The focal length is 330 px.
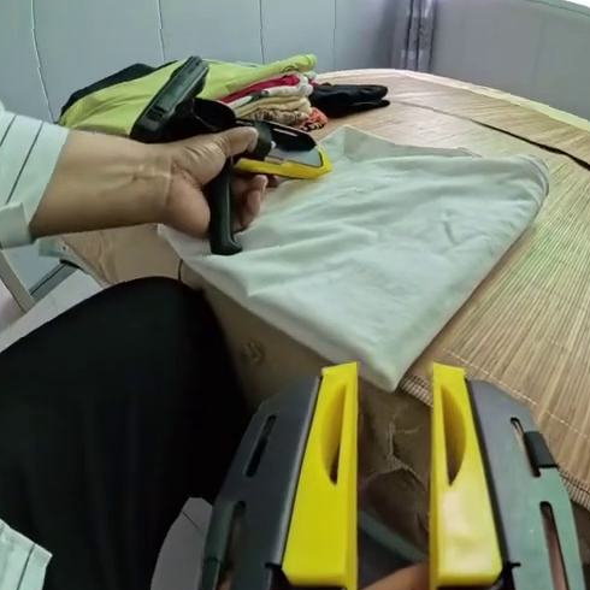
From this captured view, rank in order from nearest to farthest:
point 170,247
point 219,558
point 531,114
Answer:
point 219,558
point 170,247
point 531,114

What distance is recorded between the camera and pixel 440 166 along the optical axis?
1.273 feet

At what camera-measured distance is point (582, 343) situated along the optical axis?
20.4 cm

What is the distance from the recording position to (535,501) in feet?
0.164

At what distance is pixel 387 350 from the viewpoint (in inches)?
8.13

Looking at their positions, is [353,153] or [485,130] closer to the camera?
[353,153]

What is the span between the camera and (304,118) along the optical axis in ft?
2.132

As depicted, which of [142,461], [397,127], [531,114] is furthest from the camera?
[531,114]

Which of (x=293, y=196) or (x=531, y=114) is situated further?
(x=531, y=114)

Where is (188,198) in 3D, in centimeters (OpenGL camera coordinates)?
(-9.6, 8.7, -30.1)

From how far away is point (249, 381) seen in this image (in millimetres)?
317

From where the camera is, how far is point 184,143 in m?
0.296

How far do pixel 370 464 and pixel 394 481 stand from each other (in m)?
0.023

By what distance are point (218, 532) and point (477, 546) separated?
0.188 ft

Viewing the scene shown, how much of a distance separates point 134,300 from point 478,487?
290 mm

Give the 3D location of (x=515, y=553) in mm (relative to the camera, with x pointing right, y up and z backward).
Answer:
(40, -49, -41)

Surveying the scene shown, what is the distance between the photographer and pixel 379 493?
0.744 ft

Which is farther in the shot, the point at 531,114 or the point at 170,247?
the point at 531,114

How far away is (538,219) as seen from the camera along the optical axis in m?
0.365

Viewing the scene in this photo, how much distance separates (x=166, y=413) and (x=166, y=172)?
0.641 feet

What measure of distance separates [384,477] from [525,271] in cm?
23.9

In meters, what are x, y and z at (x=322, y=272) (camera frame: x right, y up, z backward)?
(0.022, 0.019, -0.284)

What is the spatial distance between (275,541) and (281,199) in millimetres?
363
